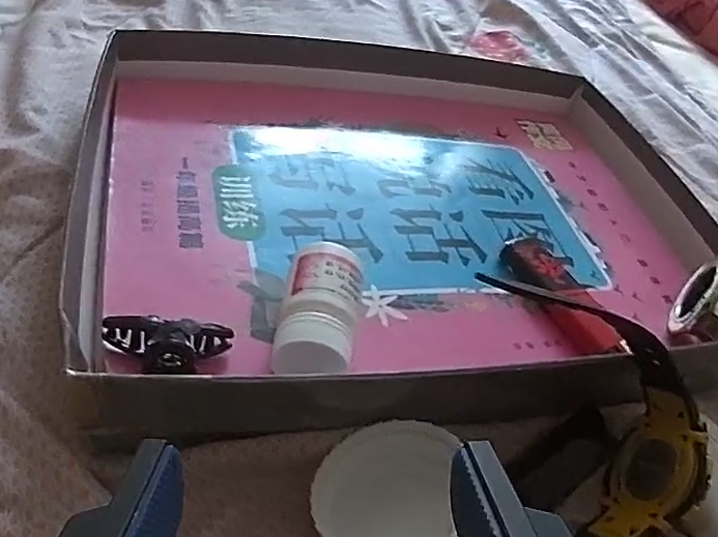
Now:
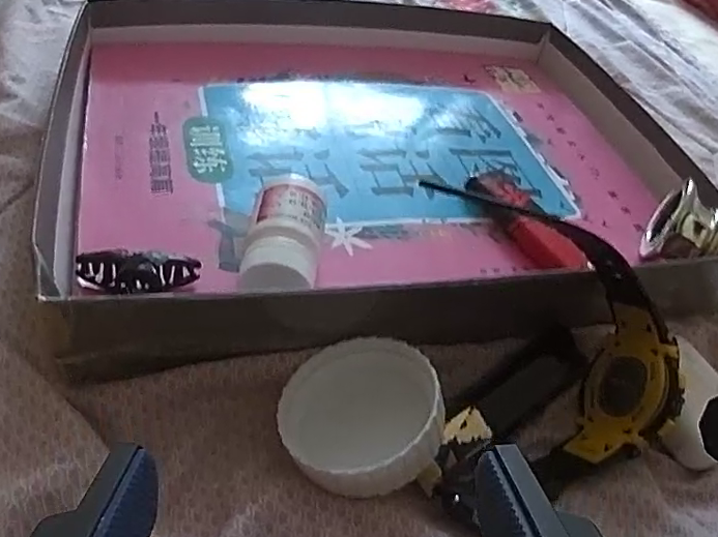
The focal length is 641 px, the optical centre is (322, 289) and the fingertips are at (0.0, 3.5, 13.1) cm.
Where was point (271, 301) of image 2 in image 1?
[308, 385]
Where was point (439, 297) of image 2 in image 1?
[477, 381]
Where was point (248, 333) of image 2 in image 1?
[282, 414]
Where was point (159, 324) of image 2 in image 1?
[191, 403]
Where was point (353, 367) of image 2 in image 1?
[387, 450]
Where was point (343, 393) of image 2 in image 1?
[377, 477]
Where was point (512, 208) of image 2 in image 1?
[547, 281]
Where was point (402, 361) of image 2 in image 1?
[436, 444]
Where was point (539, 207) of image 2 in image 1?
[572, 277]
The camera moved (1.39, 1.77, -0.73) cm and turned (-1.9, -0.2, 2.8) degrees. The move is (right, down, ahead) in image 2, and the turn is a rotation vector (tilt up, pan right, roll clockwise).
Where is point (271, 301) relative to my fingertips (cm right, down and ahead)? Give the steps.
Match in image 1: (308, 385)
Lens distortion: small
Corrected for the turn = (308, 385) rotated by (1.9, 0.2, -2.8) degrees = (314, 364)
Shift in y = 364 - 301 = 63 px
Pixels from centre = 364 - 289 = 75 px
Depth = (focal length × move down - pixels from centre × move ahead) / shift = (641 × 1.77 - 75 × (-0.73)) / 63 = (1134.57 - (-54.75)) / 63 = 1189.32 / 63 = 18.9 cm
Right of the camera = (x - centre x) × depth / focal length = (271 - 322) × 18.9 / 641 = -1.5 cm
Down from the camera = (y - centre y) × depth / focal length = (301 - 289) × 18.9 / 641 = 0.4 cm
From the fingertips = (right, down, depth) - fingertips = (-1.5, 0.4, 18.9) - (0.0, 3.5, 13.1) = (-1.5, -3.1, 5.8) cm
Is that point where the fingertips would close? no
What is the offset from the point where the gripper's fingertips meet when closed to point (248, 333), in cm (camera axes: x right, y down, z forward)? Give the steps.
Match in image 1: (282, 414)
Lens distortion: small
Corrected for the turn = (282, 414) rotated by (1.9, 0.2, -2.8) degrees = (290, 394)
Shift in y = 394 - 333 = 61 px
Pixels from centre = 394 - 289 = 105 px
Depth = (focal length × move down - pixels from centre × move ahead) / shift = (641 × 1.77 - 105 × (-0.73)) / 61 = (1134.57 - (-76.65)) / 61 = 1211.22 / 61 = 19.9 cm
Right of the camera = (x - centre x) × depth / focal length = (248 - 322) × 19.9 / 641 = -2.3 cm
Down from the camera = (y - centre y) × depth / focal length = (333 - 289) × 19.9 / 641 = 1.4 cm
From the fingertips = (right, down, depth) - fingertips = (-2.3, 1.4, 19.9) - (0.0, 3.5, 13.1) = (-2.3, -2.1, 6.8) cm
Is that point where the fingertips would close? no
